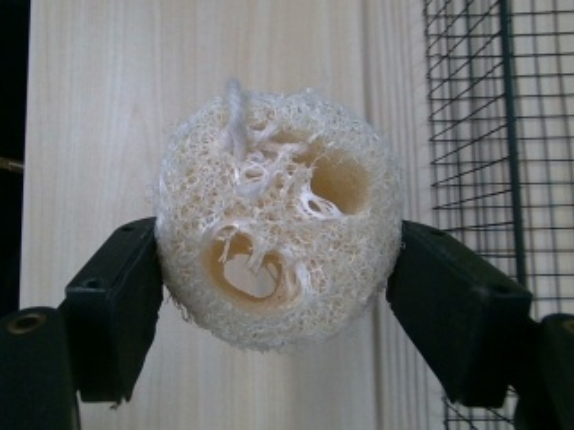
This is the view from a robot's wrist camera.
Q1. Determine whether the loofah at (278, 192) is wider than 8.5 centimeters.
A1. No

